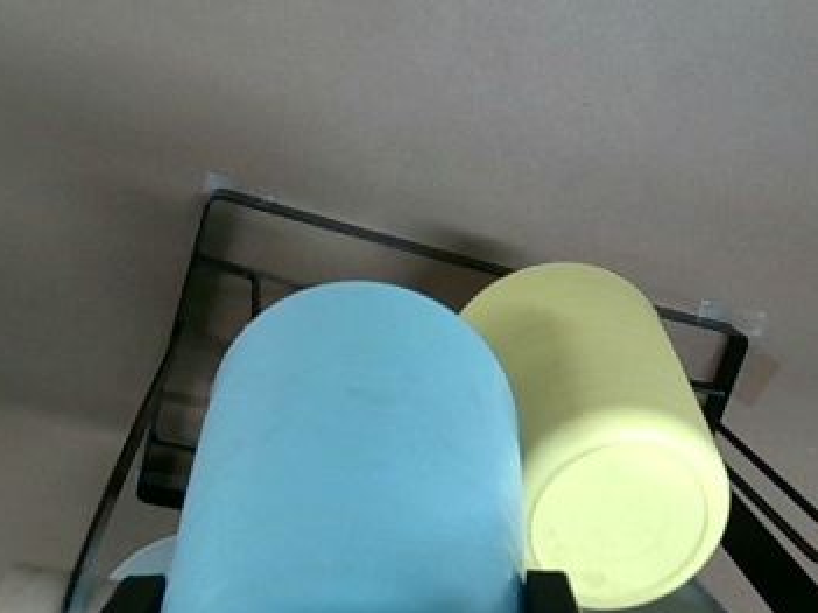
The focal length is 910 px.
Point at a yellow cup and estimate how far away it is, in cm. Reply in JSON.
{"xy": [625, 476], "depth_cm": 22.1}
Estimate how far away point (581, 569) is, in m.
0.23
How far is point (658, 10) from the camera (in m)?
0.35
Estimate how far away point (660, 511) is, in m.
0.23
